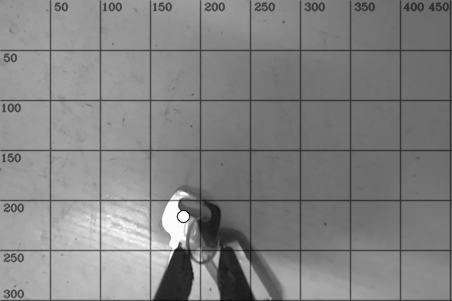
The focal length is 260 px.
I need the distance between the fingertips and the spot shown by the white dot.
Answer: 22 mm
